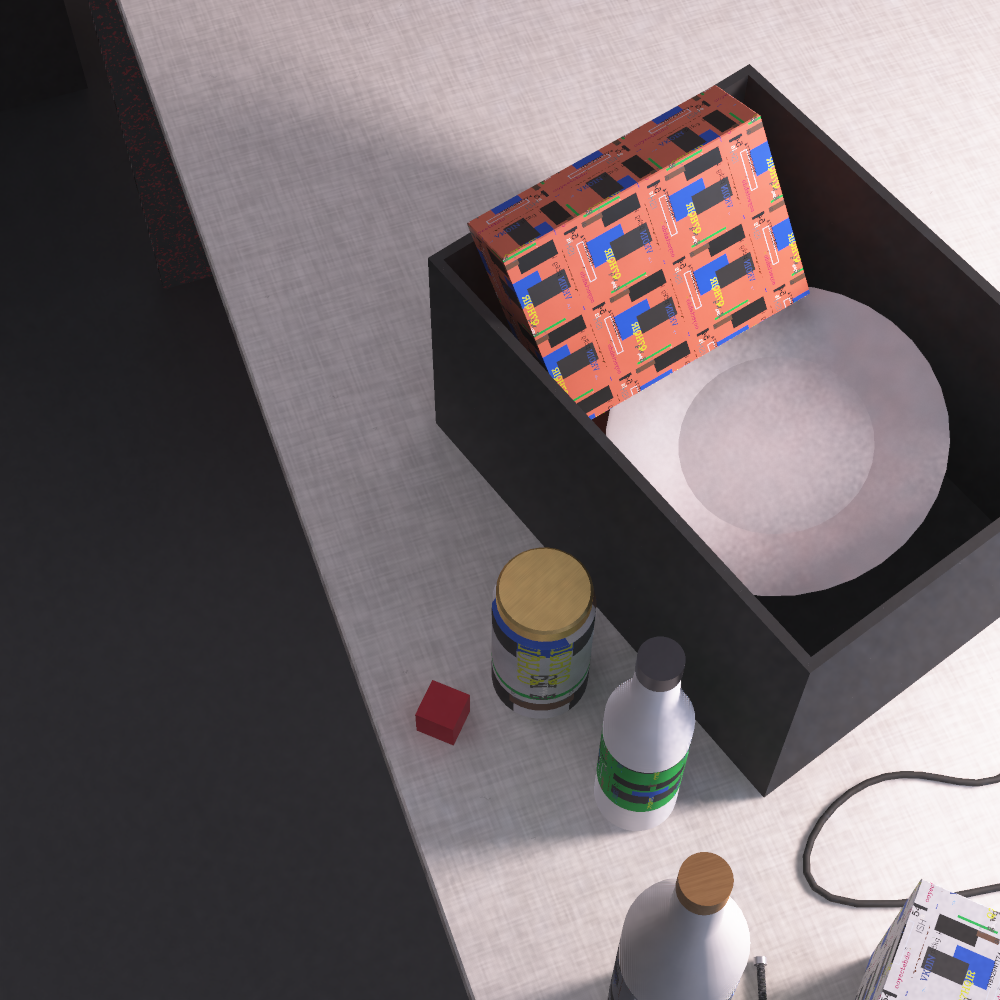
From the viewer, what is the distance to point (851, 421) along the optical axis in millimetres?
1342

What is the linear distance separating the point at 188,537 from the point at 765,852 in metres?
1.239

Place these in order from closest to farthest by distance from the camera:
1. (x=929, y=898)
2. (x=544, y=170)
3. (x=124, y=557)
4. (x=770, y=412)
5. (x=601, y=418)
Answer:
(x=929, y=898) < (x=770, y=412) < (x=601, y=418) < (x=544, y=170) < (x=124, y=557)

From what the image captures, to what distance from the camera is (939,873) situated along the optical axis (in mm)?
1301

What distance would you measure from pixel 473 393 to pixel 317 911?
3.174ft

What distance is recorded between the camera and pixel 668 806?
129.4 cm

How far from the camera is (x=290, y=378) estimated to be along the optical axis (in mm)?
1504

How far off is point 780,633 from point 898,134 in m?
0.658

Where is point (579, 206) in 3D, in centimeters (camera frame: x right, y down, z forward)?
(5.4, -19.8, 123.9)

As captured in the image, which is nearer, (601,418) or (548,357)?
(548,357)

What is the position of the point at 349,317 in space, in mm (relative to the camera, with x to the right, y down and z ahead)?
(-126, -152, 1534)

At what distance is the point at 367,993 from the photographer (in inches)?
82.25

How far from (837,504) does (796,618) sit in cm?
11.6

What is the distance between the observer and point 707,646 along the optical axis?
1256 mm

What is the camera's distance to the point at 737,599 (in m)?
1.168

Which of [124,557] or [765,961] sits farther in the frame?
[124,557]

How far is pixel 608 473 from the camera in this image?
123.2 centimetres

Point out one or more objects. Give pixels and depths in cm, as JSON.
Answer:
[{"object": "jar", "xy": [542, 632], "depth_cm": 123.2}, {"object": "plate", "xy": [796, 444], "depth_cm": 134.3}]
